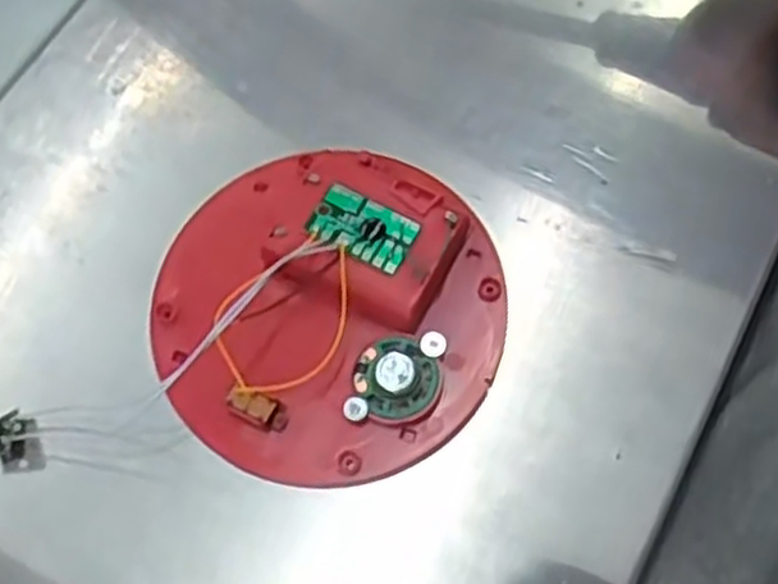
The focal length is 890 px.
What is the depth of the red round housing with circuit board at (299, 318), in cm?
31.0
